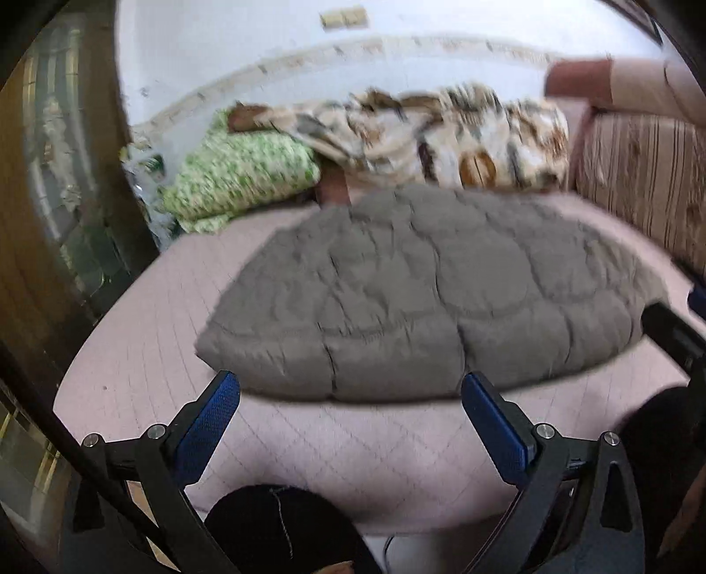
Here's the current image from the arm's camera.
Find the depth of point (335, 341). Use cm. 19.8
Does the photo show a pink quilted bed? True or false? true
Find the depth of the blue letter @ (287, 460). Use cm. can't see any blue letter
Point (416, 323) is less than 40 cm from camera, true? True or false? true
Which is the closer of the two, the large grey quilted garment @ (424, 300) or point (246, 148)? large grey quilted garment @ (424, 300)
